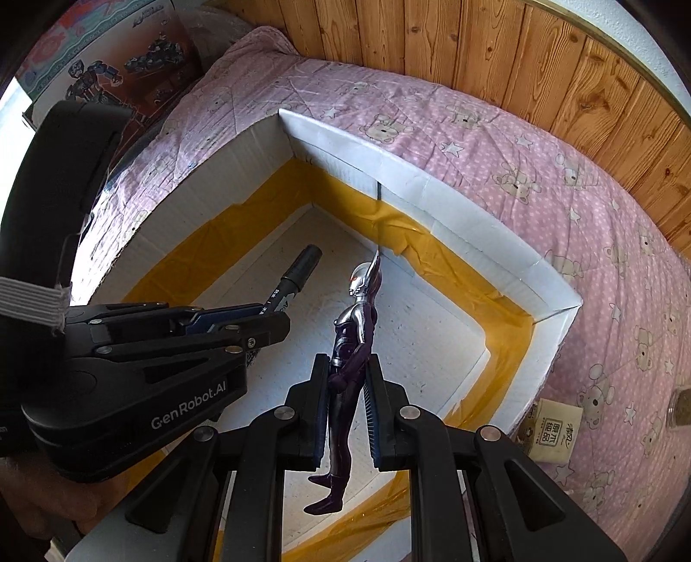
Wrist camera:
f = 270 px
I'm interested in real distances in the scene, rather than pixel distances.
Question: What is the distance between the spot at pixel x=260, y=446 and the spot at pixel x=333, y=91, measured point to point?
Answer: My estimate is 46.8 cm.

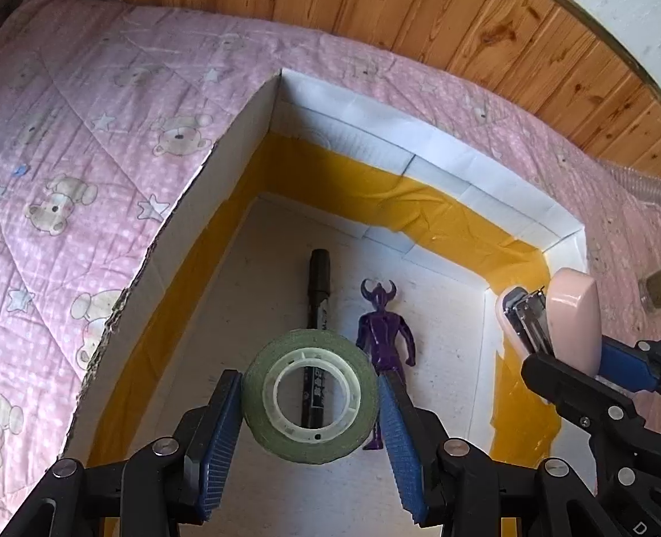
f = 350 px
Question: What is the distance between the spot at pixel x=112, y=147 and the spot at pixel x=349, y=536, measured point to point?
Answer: My estimate is 36.5 cm.

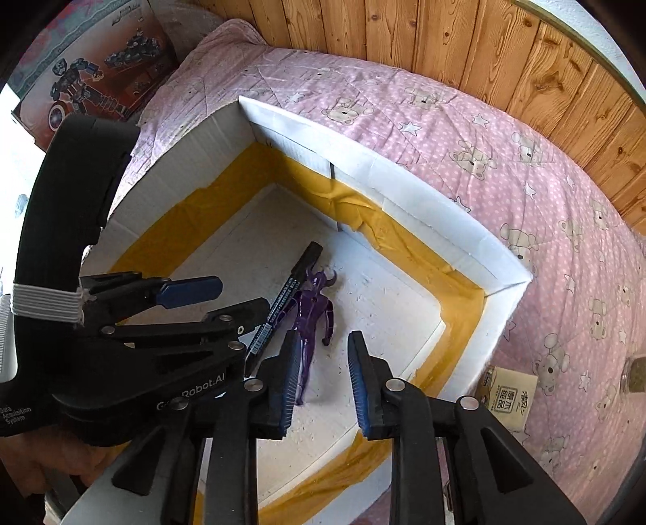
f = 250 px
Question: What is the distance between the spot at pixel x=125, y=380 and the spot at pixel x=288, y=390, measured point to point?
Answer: My estimate is 5.8 cm.

